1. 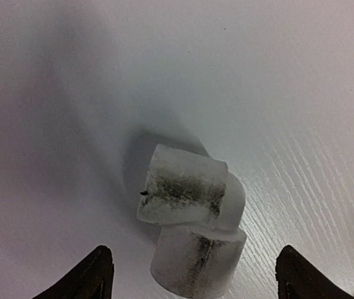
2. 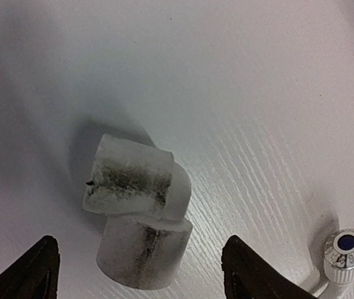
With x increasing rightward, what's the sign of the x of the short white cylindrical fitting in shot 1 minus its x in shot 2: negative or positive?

positive

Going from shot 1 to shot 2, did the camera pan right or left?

right

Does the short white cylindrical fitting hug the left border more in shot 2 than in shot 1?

yes

